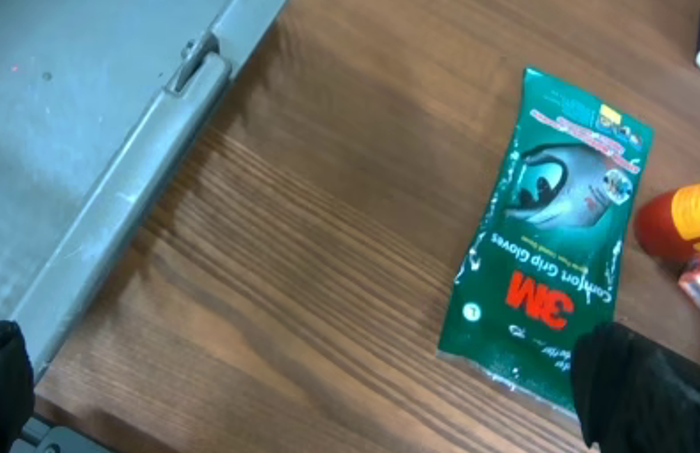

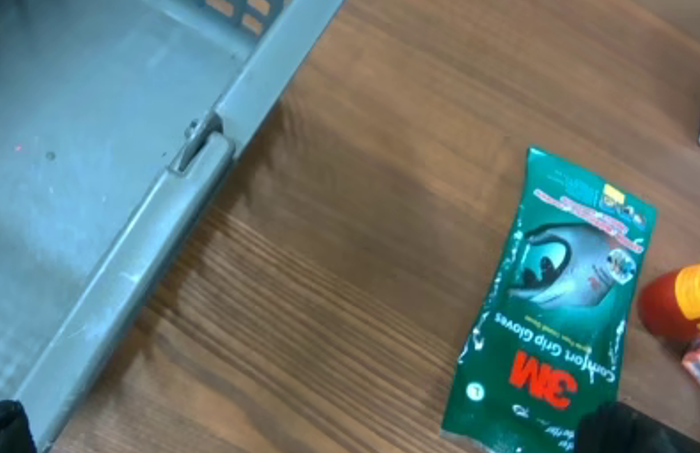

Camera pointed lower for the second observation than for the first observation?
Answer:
no
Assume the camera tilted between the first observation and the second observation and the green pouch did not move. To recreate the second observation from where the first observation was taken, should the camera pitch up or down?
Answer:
up
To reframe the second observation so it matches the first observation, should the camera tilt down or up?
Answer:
down
